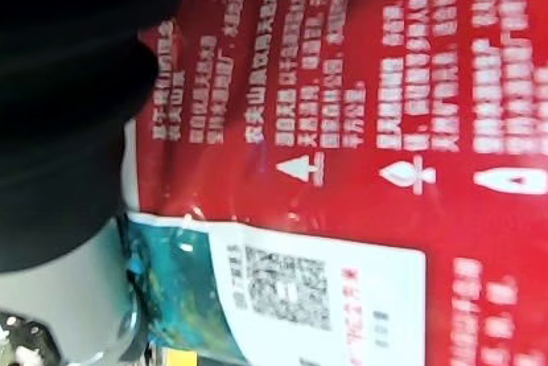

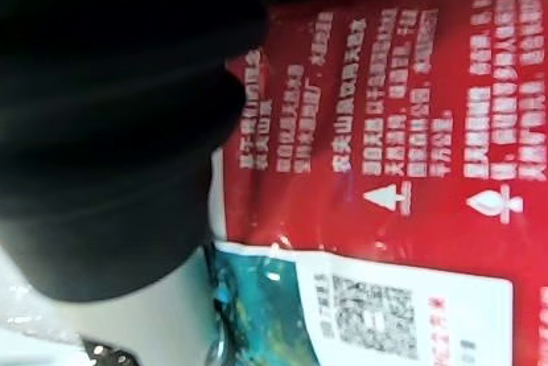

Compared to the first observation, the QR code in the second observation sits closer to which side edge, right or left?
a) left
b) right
b

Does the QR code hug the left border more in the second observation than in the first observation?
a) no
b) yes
a

